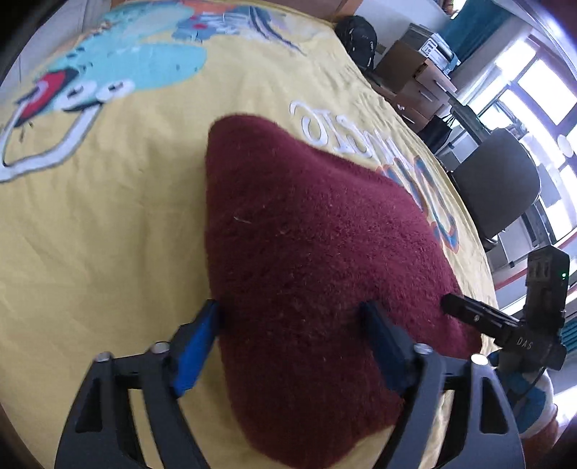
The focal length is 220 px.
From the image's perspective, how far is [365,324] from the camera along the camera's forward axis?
0.335 feet

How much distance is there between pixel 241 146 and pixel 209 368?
6.48 inches

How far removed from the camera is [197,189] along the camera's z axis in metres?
0.179

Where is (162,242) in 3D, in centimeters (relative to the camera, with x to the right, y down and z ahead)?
(-9.9, 0.0, 15.1)

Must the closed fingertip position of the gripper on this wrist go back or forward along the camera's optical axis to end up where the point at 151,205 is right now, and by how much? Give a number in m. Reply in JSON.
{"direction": "forward", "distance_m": 0.029}

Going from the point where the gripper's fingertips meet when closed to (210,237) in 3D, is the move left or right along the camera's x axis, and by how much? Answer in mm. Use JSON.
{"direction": "left", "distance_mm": 51}

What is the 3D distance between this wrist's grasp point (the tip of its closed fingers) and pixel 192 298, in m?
0.072

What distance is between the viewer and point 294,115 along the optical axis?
0.325 m

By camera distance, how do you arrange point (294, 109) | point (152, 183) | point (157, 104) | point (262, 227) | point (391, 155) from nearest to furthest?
point (262, 227), point (152, 183), point (157, 104), point (294, 109), point (391, 155)

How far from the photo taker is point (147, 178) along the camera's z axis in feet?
0.552

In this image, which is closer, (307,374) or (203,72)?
(307,374)

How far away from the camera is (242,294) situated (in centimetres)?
11.2

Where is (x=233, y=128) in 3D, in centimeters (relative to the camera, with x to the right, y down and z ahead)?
(-4.9, -9.6, 16.8)

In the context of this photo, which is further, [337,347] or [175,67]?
[175,67]

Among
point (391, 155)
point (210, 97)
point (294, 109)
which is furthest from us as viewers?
point (391, 155)

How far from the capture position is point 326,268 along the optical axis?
0.368 ft

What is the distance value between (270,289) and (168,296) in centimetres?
8.3

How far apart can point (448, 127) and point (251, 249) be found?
70.85 inches

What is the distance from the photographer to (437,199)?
1.398 ft

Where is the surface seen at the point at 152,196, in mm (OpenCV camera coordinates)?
(-120, -40, 163)

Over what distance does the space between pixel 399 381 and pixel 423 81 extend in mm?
1768

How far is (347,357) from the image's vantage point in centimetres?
9.7

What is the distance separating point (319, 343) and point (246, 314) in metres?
0.039

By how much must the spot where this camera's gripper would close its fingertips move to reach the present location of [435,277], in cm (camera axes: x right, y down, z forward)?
(11.1, -0.7, 1.5)

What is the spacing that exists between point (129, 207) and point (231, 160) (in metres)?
0.097

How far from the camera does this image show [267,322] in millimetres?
103

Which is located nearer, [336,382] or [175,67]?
[336,382]
